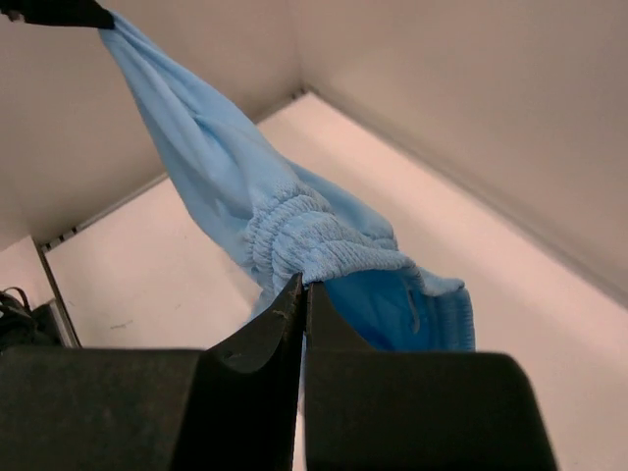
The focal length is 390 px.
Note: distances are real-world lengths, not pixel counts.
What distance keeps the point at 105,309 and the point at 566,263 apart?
820 millimetres

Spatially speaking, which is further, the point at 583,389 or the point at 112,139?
the point at 112,139

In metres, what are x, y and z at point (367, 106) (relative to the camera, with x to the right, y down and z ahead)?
(0.114, -0.301, 0.852)

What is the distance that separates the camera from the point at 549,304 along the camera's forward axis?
61.2 centimetres

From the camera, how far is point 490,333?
1.956ft

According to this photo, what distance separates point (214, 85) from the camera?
876mm

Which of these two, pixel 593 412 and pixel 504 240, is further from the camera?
pixel 504 240

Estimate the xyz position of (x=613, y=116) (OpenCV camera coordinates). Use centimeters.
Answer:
(35.9, -15.1, 44.9)

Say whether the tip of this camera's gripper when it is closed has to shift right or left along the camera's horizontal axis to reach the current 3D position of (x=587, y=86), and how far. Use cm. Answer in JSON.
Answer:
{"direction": "right", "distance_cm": 33.6}

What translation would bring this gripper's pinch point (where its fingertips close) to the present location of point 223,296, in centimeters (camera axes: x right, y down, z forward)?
(-16.1, 8.1, 53.6)

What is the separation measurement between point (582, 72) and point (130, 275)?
78.2 centimetres

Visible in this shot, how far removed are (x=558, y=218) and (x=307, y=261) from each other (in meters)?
0.615

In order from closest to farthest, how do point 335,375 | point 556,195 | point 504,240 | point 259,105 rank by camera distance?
point 335,375, point 556,195, point 504,240, point 259,105

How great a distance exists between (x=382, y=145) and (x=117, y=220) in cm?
59.9

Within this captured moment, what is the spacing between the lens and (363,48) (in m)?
0.744

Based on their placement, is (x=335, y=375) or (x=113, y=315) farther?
(x=113, y=315)

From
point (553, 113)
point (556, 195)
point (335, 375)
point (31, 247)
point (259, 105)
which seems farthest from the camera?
point (259, 105)

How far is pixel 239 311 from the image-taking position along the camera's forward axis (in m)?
0.665

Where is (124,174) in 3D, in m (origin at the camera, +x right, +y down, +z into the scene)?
(-0.435, -0.151, 0.864)

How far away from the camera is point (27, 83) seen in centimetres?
64.6

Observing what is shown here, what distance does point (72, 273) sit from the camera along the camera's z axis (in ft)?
2.474

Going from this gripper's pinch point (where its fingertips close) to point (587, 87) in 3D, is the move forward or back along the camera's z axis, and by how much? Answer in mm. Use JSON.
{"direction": "forward", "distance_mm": 305}

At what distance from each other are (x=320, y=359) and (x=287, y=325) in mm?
62

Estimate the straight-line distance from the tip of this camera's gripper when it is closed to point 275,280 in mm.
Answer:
17

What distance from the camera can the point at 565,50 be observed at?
0.449 meters

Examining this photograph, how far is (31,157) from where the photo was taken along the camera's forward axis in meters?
0.721

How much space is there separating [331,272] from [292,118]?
34.24 inches
